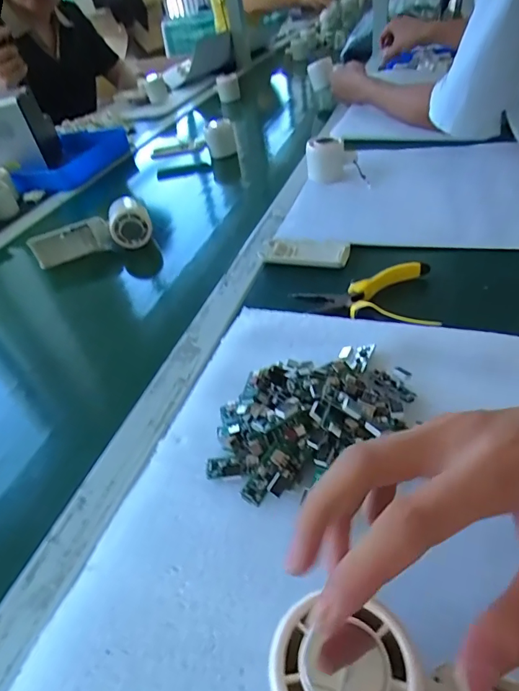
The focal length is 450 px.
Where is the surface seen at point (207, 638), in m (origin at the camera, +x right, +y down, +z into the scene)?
(-0.026, 0.147, 0.228)

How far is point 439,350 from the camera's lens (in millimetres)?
363

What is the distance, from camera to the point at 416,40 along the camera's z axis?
42.96 inches

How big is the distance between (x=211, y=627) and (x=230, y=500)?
0.224ft

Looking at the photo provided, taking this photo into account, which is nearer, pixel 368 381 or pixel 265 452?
pixel 265 452

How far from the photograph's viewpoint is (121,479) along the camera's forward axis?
34.2 cm

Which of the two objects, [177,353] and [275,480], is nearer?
[275,480]

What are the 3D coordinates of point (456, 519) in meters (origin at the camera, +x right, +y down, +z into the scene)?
(0.070, 0.062, 0.159)

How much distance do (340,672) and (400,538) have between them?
5.8cm

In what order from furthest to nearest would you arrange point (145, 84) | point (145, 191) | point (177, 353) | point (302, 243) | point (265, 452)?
point (145, 191) > point (145, 84) > point (302, 243) > point (177, 353) > point (265, 452)

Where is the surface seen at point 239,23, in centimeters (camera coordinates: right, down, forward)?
(-6.5, -105.8, 143.7)

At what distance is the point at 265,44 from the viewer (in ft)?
6.186

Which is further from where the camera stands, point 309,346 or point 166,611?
point 309,346

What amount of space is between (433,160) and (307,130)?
1.613ft

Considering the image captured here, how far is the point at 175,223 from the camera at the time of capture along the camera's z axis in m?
1.624

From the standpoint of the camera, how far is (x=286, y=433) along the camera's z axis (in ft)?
0.958

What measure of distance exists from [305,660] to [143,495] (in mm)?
156

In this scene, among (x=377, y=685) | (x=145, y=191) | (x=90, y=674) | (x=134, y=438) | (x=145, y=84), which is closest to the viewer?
(x=377, y=685)

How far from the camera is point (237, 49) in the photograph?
1.533 metres

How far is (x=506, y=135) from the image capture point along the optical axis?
706 mm

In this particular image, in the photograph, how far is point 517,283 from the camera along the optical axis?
444 mm

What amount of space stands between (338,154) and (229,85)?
68.2 cm

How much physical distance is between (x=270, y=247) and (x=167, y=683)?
445 millimetres
